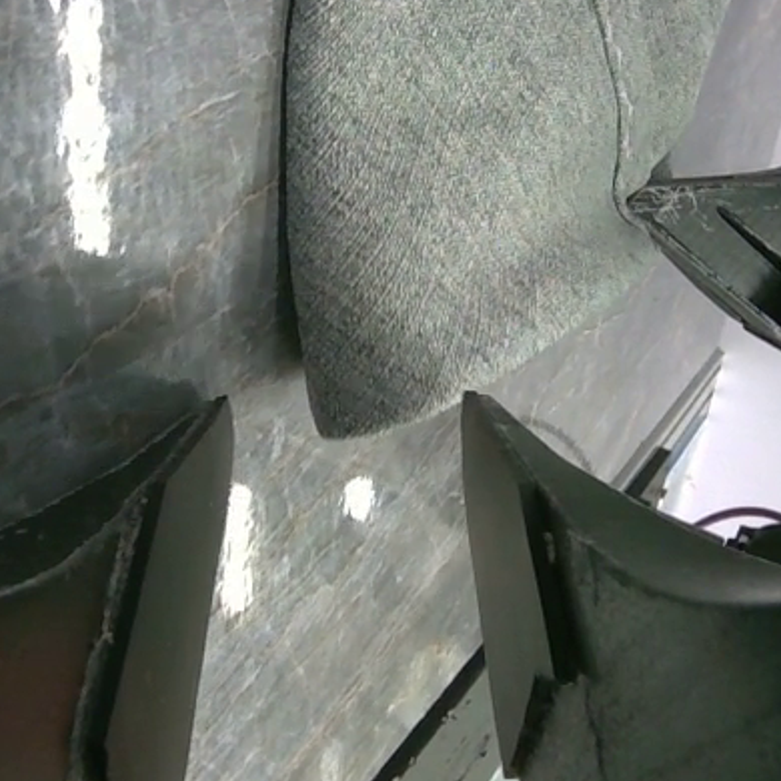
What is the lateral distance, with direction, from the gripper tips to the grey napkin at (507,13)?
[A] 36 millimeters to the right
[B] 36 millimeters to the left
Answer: [A] 36 millimeters to the right
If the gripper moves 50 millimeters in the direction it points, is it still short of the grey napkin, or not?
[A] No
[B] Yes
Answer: [B] Yes
